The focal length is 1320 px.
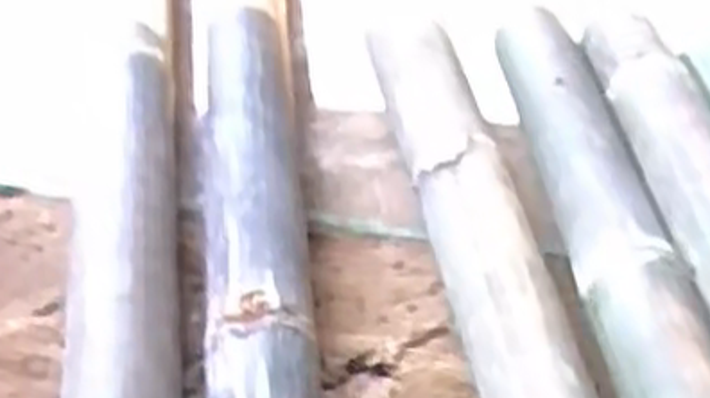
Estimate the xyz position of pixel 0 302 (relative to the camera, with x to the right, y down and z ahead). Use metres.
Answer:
(-0.232, 0.069, 0.904)

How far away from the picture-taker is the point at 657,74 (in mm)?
888

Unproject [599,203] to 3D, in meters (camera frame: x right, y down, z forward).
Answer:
(0.142, 0.002, 0.758)

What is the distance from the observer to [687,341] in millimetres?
692

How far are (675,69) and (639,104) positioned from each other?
35 mm

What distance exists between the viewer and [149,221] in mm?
850

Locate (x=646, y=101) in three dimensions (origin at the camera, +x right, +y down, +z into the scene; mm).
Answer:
(200, -68, 895)

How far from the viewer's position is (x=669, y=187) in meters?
0.776

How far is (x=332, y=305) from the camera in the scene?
33.79 inches

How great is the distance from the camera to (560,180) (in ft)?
2.657

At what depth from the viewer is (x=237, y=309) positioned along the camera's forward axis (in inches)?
30.84

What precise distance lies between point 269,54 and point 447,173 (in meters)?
0.247

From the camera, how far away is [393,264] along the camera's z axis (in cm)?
88.7

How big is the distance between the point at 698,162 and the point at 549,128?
0.372ft

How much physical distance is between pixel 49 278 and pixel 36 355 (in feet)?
0.249

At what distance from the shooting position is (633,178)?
777mm
